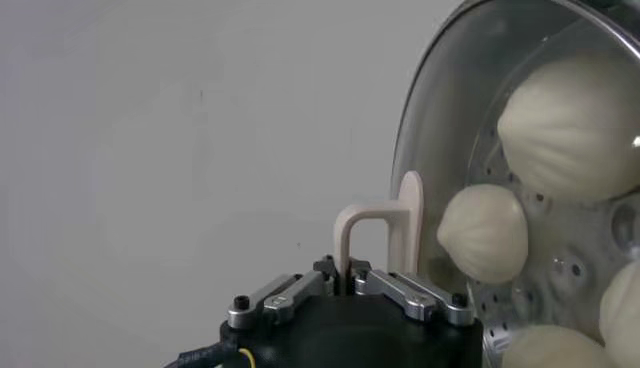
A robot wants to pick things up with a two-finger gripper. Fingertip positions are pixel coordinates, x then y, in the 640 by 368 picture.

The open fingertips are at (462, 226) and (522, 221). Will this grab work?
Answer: Yes

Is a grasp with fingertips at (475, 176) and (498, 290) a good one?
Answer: Yes

